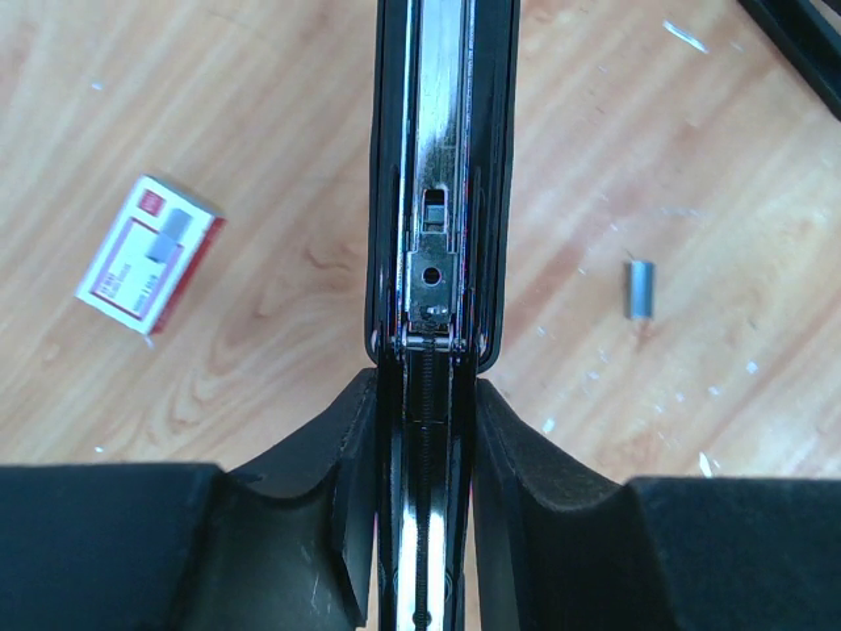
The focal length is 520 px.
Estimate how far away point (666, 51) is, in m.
0.268
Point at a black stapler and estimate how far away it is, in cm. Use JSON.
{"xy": [440, 172], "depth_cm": 11.6}
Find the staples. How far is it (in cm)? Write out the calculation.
Location: (640, 288)
Endpoints: (639, 260), (639, 318)
Size in the image = 318 - 260 = 58 px
Actual size ~ 3.2 cm
Depth = focal length * actual size / size in the image = 520 * 3.2 / 58 = 28.7 cm
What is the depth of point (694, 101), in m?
0.273
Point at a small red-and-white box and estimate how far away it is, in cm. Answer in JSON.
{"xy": [149, 254], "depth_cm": 24.2}
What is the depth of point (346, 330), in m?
0.272
